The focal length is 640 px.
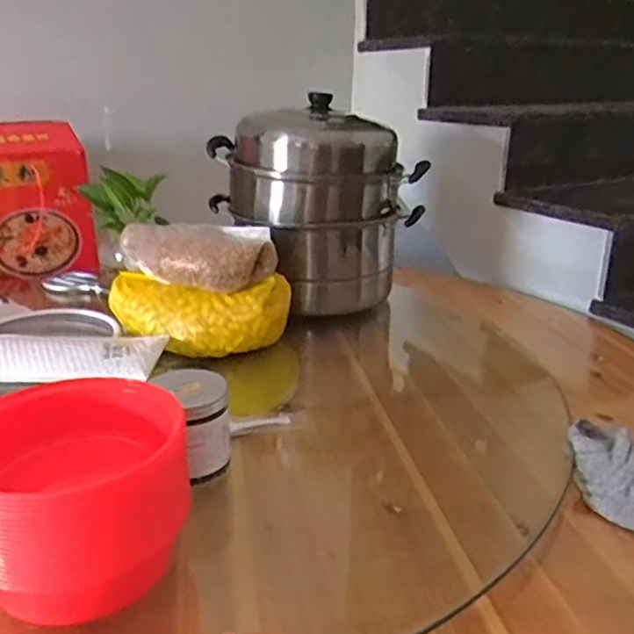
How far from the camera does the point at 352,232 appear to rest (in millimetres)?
1049

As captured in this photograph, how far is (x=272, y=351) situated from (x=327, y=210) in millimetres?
256

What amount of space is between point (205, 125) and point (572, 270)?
992 mm

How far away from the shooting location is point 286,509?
0.630 metres

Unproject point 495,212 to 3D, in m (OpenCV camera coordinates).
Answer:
(0.370, -0.216, 1.318)

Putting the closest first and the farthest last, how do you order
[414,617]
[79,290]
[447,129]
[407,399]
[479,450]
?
[414,617] → [479,450] → [407,399] → [79,290] → [447,129]

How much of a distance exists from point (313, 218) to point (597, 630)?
2.336 feet

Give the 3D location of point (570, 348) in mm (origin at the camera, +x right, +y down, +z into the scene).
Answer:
(409, 50, 1029)

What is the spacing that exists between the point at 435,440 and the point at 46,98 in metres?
1.507

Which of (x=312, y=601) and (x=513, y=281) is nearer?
(x=312, y=601)

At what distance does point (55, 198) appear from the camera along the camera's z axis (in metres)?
1.280

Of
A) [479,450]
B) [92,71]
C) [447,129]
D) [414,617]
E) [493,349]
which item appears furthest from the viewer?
[92,71]

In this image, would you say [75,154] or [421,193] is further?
[421,193]

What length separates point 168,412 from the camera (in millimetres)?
533

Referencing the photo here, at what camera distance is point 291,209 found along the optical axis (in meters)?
1.035

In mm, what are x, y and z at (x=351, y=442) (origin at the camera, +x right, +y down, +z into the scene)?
(41, 147, 748)

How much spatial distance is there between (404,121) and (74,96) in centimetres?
95.7

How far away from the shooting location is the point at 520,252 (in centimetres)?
129.8

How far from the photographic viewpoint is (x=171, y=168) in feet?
5.665

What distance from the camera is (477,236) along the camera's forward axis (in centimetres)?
138.6

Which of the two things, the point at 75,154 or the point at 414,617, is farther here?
the point at 75,154

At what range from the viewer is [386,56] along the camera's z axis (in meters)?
1.421

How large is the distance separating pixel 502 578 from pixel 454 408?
0.287m
